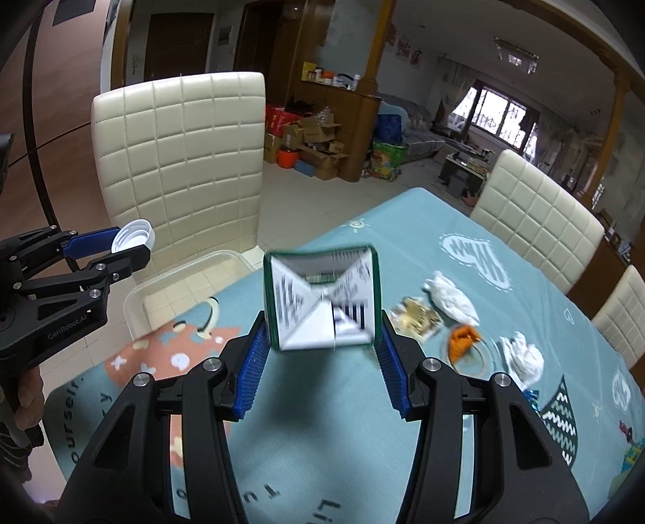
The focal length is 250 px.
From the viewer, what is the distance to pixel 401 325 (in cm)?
22.5

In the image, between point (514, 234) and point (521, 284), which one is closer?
point (521, 284)

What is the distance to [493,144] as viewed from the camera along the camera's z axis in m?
4.083

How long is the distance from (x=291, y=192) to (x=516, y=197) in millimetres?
1677

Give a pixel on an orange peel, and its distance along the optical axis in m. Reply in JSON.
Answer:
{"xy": [464, 341], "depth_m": 0.227}

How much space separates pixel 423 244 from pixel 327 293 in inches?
13.10

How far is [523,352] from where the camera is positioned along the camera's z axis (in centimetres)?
21.9

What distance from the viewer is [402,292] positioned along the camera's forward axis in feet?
0.961

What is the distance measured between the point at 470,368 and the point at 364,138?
87.23 inches

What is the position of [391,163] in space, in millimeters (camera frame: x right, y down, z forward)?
(734, -1008, 2415)

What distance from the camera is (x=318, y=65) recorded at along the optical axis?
2022 mm

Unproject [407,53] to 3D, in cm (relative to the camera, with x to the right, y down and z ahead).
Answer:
(146.8, -352.0, 296.7)

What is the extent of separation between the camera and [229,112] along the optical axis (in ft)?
1.449

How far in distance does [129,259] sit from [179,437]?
13.8cm

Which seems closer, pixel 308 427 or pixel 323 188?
pixel 308 427

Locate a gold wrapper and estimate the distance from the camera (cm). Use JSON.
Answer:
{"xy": [415, 319], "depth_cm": 23.8}

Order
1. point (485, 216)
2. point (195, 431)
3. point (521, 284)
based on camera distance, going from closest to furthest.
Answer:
point (195, 431), point (521, 284), point (485, 216)

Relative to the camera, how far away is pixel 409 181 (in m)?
2.705

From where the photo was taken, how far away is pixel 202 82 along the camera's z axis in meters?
0.370

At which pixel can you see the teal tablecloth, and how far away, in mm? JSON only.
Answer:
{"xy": [323, 423], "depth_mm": 168}
